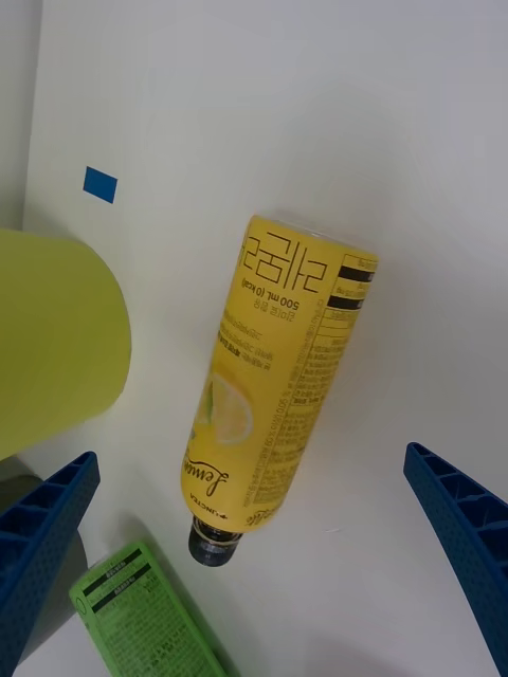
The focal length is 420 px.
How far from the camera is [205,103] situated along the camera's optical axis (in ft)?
0.854

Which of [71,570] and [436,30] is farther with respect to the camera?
[71,570]

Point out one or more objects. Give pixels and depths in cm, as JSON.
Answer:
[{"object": "yellow bottle", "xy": [277, 381], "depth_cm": 18.9}]

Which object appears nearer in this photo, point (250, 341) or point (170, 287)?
point (250, 341)

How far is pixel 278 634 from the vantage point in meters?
0.285

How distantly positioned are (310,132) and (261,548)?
0.264 meters

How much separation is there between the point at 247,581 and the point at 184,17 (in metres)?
0.381

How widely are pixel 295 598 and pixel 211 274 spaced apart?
8.74 inches

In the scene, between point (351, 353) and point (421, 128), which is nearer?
point (421, 128)

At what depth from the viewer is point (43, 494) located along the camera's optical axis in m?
0.124

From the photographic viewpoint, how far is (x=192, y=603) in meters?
0.328

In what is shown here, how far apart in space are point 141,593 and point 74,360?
178 millimetres

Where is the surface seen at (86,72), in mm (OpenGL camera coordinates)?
(-127, 205, -315)

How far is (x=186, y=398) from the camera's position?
0.302 metres

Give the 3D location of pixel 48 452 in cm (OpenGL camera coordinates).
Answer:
(-20.6, -11.4, -41.6)

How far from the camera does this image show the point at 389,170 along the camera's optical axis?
207 millimetres

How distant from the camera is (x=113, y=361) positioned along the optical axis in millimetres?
315

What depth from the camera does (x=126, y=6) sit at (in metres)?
0.285
